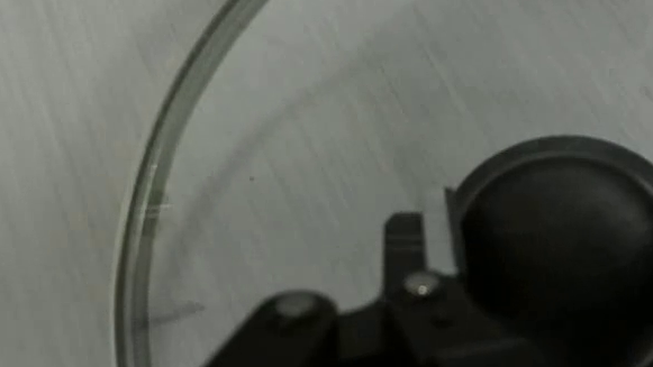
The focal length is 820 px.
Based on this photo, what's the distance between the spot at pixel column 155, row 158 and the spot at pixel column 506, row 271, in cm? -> I get 11.8 centimetres.
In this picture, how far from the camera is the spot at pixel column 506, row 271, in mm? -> About 158 millimetres.
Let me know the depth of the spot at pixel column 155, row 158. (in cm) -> 23.9 centimetres.
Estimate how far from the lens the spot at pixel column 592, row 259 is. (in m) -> Depth: 0.155 metres.
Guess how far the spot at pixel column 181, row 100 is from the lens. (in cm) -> That's 24.0 centimetres.
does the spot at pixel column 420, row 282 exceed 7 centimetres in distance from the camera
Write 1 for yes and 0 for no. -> 1
